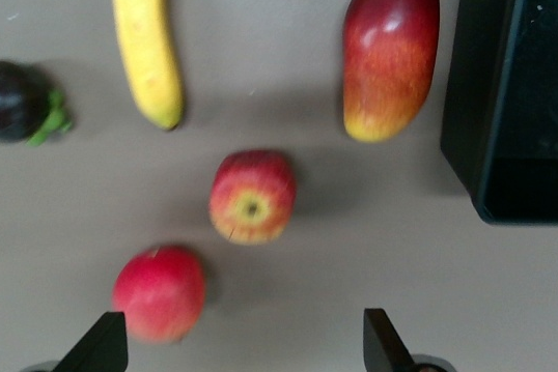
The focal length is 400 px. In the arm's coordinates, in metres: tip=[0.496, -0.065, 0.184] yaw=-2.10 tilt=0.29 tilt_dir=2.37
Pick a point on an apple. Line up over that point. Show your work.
Apple: pixel (252, 197)
Spot straight below the gripper: (270, 186)
Offset right in the picture ≈ -0.014 m
Offset up in the picture ≈ -0.008 m
Picture right, in the arm's axes = (cos(yaw), sin(yaw)) = (cos(-2.10), sin(-2.10)) = (-0.505, -0.863)
Picture up, in the arm's axes = (-sin(yaw), cos(yaw)) = (0.863, -0.505)
Move = offset right × picture right + offset up × picture up = -0.014 × (-0.505, -0.863) + (-0.008) × (0.863, -0.505) = (0.000, 0.016) m
Goal = tip + move = (0.496, -0.065) + (0.000, 0.016) = (0.496, -0.049) m
Length of the move = √(0.000² + 0.016²) = 0.016 m
Already lined up (within 0.02 m)? 0.016 < 0.02, so yes
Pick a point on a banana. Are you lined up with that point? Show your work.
Banana: pixel (144, 29)
Spot straight below the gripper: (270, 186)
Offset right in the picture ≈ -0.086 m
Offset up in the picture ≈ 0.109 m
Picture right, in the arm's axes = (cos(yaw), sin(yaw)) = (cos(-2.10), sin(-2.10)) = (-0.505, -0.863)
Picture up, in the arm's axes = (-sin(yaw), cos(yaw)) = (0.863, -0.505)
Move = offset right × picture right + offset up × picture up = -0.086 × (-0.505, -0.863) + 0.109 × (0.863, -0.505) = (0.137, 0.019) m
Goal = tip + move = (0.496, -0.065) + (0.137, 0.019) = (0.633, -0.046) m
Length of the move = √(0.137² + 0.019²) = 0.138 m
Lined up (within 0.02 m)? 0.138 ≥ 0.02, so no
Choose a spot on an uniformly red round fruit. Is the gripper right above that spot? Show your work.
Uniformly red round fruit: pixel (159, 292)
Spot straight below the gripper: (270, 186)
Offset right in the picture ≈ -0.093 m
Offset up in the picture ≈ -0.091 m
Picture right, in the arm's axes = (cos(yaw), sin(yaw)) = (cos(-2.10), sin(-2.10)) = (-0.505, -0.863)
Picture up, in the arm's axes = (-sin(yaw), cos(yaw)) = (0.863, -0.505)
Move = offset right × picture right + offset up × picture up = -0.093 × (-0.505, -0.863) + (-0.091) × (0.863, -0.505) = (-0.032, 0.126) m
Goal = tip + move = (0.496, -0.065) + (-0.032, 0.126) = (0.464, 0.061) m
Length of the move = √((-0.032)² + 0.126²) = 0.130 m
Lined up (within 0.02 m)? 0.130 ≥ 0.02, so no
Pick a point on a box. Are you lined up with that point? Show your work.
Box: pixel (540, 69)
Spot straight below the gripper: (270, 186)
Offset right in the picture ≈ 0.205 m
Offset up in the picture ≈ 0.072 m
Picture right, in the arm's axes = (cos(yaw), sin(yaw)) = (cos(-2.10), sin(-2.10)) = (-0.505, -0.863)
Picture up, in the arm's axes = (-sin(yaw), cos(yaw)) = (0.863, -0.505)
Move = offset right × picture right + offset up × picture up = 0.205 × (-0.505, -0.863) + 0.072 × (0.863, -0.505) = (-0.041, -0.213) m
Goal = tip + move = (0.496, -0.065) + (-0.041, -0.213) = (0.455, -0.278) m
Length of the move = √((-0.041)² + (-0.213)²) = 0.217 m
Lined up (within 0.02 m)? 0.217 ≥ 0.02, so no
